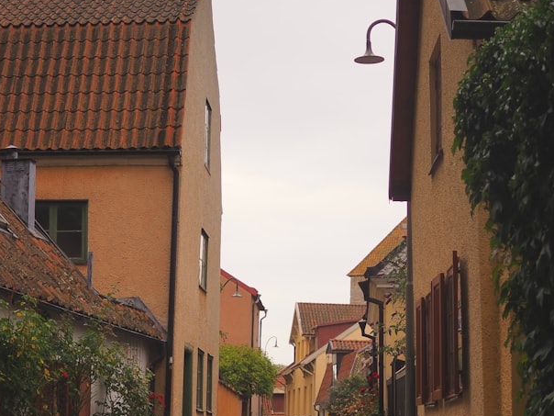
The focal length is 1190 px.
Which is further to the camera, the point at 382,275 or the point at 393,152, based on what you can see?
the point at 382,275

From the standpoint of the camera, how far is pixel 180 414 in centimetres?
2273

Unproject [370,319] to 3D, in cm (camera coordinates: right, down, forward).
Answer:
(258, 308, 3307)

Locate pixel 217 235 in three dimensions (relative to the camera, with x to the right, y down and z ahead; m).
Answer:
(-1.42, 0.66, 28.59)

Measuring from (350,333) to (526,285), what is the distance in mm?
61429

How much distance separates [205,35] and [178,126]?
4.34m

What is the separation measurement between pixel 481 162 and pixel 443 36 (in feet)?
18.1

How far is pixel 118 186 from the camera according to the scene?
22.5 m

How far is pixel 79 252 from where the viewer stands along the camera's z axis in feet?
74.5

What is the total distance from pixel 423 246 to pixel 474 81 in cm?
726

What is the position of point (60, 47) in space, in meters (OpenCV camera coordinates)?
(-4.44, -3.28, 24.35)

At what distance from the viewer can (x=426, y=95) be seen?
14540mm

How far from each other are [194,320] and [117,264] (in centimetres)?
306

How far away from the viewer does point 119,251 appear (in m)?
22.4

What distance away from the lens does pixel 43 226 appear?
2272cm

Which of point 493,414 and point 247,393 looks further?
point 247,393

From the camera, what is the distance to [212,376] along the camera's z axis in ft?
94.1

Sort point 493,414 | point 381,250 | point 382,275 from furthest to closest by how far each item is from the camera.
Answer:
point 381,250
point 382,275
point 493,414

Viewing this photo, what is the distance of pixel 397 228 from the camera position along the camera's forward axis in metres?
40.9

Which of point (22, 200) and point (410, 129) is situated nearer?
point (410, 129)

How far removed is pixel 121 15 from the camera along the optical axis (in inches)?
989

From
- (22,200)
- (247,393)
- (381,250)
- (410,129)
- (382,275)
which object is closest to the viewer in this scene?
(410,129)

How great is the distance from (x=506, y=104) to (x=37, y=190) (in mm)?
16705
